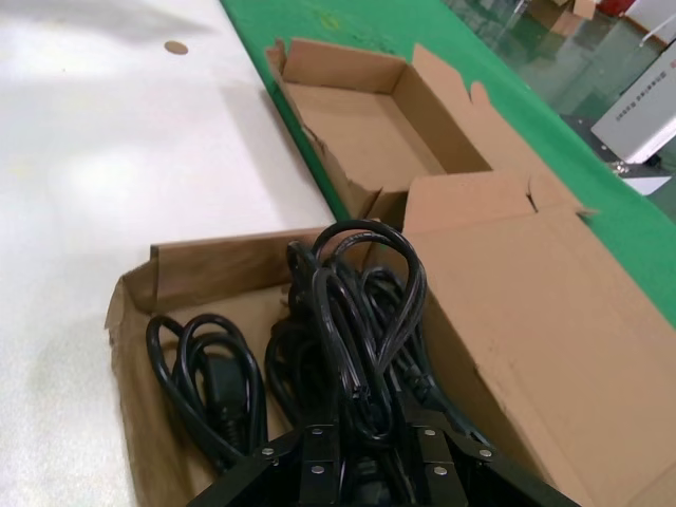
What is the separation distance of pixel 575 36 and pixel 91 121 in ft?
19.357

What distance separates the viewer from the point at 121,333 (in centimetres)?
24.3

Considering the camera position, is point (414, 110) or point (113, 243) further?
point (414, 110)

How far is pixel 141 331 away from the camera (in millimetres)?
267

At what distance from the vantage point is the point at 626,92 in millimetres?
2100

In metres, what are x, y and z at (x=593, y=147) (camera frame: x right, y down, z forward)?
(1.321, -0.568, 2.142)

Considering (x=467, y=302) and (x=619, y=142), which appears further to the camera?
(x=619, y=142)

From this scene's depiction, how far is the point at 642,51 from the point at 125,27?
7041mm

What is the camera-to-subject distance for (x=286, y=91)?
1.390 ft

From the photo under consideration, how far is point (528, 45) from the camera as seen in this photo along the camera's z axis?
155.75 inches

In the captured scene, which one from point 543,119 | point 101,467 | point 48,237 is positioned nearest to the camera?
point 101,467

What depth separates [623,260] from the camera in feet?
1.791

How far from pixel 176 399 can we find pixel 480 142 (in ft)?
1.464

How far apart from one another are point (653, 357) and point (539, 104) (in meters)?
0.590

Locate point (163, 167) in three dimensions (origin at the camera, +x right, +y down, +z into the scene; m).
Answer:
(-0.157, -0.079, 0.366)

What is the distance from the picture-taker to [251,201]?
1.244ft

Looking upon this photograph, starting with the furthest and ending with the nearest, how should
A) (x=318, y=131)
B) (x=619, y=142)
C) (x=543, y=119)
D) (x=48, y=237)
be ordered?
(x=619, y=142) → (x=543, y=119) → (x=318, y=131) → (x=48, y=237)

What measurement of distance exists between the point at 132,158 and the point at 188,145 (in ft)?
0.177

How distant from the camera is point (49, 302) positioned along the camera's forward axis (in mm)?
265

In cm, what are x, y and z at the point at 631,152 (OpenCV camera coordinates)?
(152.4, -54.2, 214.5)

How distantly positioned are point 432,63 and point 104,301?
0.532 meters

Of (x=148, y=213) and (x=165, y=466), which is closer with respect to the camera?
(x=165, y=466)

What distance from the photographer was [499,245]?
14.78 inches
